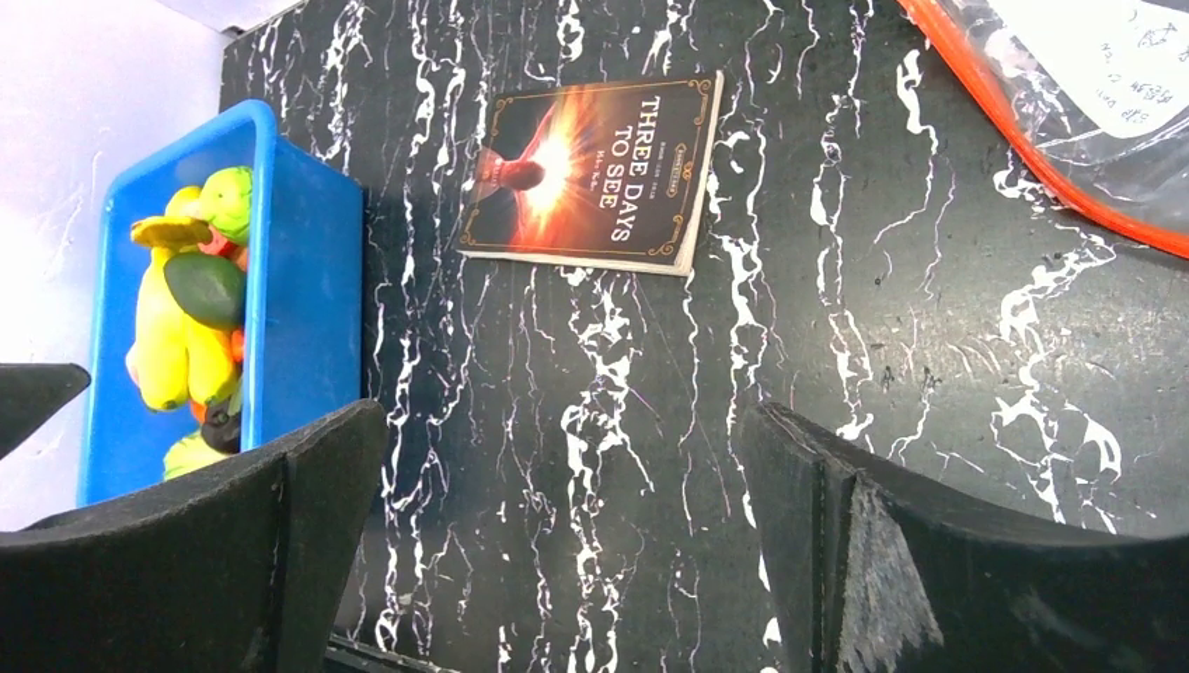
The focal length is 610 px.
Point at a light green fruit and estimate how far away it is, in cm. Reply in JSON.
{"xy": [225, 199], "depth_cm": 49.7}
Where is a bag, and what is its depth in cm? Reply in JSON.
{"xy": [1071, 66], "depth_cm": 27.6}
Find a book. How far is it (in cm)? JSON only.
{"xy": [592, 164], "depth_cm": 46.1}
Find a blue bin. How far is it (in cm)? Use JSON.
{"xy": [303, 328], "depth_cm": 52.0}
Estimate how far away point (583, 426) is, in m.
0.451
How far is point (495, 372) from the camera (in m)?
0.500
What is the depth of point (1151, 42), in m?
0.263
